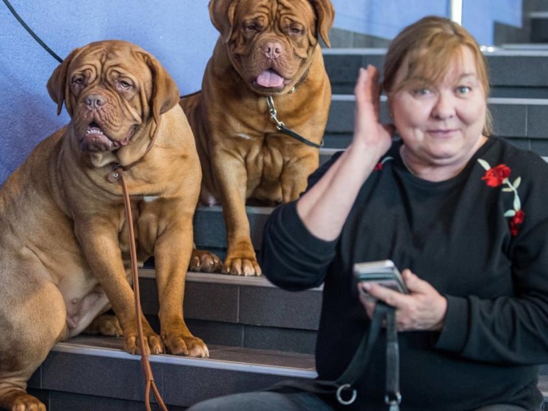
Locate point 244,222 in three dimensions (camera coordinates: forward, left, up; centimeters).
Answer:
(327, 11, -6)

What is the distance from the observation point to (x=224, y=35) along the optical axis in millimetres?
3176

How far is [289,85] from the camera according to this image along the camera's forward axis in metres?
3.21

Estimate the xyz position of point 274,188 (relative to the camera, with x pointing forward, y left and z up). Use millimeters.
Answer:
(3574, -3, 68)

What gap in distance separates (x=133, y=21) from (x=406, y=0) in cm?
262

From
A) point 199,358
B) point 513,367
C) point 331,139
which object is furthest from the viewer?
point 331,139

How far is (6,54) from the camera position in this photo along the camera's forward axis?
3.15 m

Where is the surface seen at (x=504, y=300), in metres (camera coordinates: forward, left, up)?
(1.71, -0.43, -0.18)

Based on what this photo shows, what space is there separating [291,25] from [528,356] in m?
1.75

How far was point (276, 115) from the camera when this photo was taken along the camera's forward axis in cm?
328

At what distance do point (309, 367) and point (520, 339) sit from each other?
3.34 ft

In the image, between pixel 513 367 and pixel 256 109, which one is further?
pixel 256 109

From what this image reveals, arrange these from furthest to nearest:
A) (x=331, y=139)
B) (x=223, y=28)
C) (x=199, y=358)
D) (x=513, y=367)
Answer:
(x=331, y=139), (x=223, y=28), (x=199, y=358), (x=513, y=367)

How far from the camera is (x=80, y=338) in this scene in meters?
3.13

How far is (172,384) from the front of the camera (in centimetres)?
267

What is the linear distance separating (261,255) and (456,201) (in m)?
0.42

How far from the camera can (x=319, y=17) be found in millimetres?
3207

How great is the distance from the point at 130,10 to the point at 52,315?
4.89 feet

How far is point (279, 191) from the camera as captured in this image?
3598 millimetres

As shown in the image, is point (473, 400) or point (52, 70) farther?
point (52, 70)

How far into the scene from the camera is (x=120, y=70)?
2.74 meters

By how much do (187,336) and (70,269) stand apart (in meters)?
0.53

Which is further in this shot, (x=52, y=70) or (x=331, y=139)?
(x=331, y=139)
